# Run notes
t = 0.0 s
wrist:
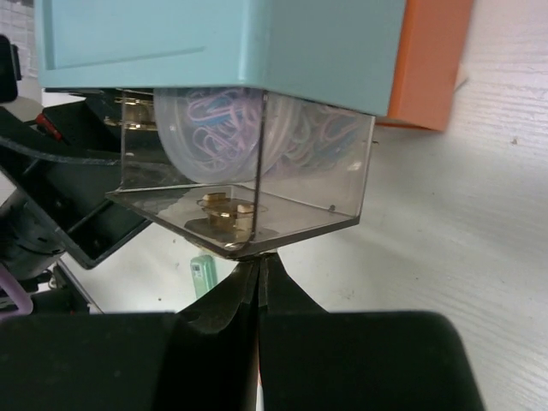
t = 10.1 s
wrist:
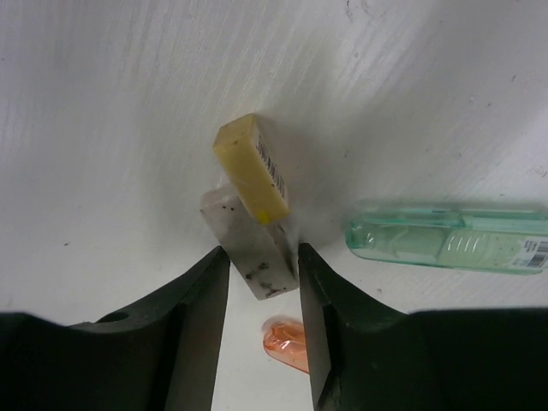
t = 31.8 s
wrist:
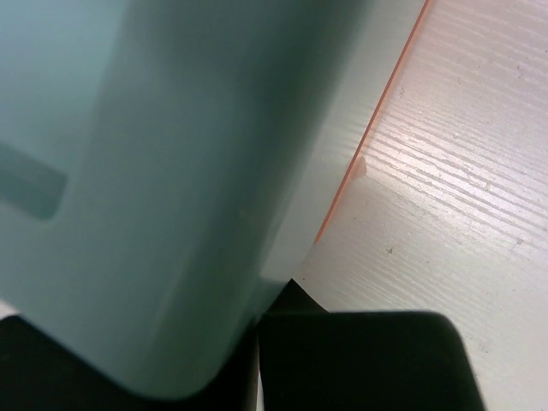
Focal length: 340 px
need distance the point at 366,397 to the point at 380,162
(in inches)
5.7

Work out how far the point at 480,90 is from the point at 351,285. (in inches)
4.2

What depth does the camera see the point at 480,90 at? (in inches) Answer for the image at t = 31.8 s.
5.9

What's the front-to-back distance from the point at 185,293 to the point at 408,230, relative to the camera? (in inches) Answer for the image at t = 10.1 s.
1.6

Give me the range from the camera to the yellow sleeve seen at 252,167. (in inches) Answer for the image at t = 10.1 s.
4.2

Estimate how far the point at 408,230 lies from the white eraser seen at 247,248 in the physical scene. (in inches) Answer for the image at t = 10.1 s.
2.5

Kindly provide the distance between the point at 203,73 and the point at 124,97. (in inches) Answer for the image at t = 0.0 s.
4.0

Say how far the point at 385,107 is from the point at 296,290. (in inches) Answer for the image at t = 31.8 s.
4.2

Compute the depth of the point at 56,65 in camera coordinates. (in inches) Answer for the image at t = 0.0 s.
6.4

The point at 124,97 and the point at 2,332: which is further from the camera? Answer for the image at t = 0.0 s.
point at 124,97

